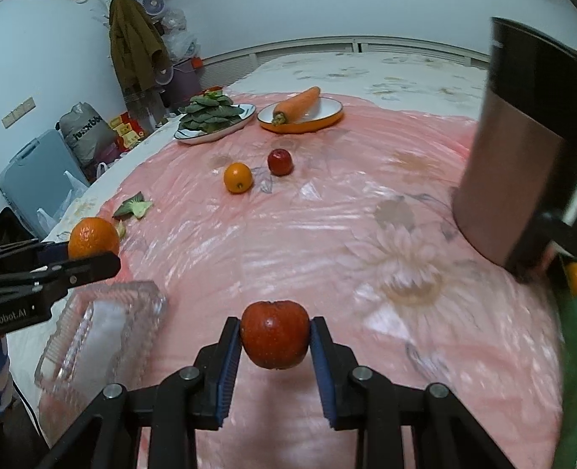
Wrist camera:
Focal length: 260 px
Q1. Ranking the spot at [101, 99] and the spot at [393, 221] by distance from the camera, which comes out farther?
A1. the spot at [101, 99]

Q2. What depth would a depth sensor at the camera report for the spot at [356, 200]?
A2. 0.282 m

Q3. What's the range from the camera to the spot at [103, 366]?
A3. 0.185 m

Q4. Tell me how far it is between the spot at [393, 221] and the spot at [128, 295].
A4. 0.284 m

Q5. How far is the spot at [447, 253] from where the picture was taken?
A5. 0.217 m

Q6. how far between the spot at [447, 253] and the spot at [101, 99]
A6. 2.038 m

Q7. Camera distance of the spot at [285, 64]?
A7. 0.992 m

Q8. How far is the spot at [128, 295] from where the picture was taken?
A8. 0.226 m

